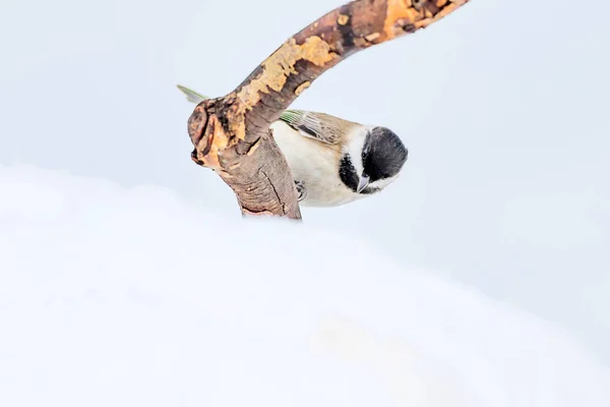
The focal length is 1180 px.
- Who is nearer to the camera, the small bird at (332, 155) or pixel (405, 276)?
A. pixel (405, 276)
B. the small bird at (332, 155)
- A
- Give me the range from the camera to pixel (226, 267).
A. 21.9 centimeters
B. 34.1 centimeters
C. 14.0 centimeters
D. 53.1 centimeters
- B
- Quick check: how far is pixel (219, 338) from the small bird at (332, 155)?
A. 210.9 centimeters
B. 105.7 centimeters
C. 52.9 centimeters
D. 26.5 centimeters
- D
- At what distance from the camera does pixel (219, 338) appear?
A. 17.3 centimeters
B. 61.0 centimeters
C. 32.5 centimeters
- C
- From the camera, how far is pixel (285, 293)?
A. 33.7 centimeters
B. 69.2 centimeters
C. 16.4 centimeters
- A
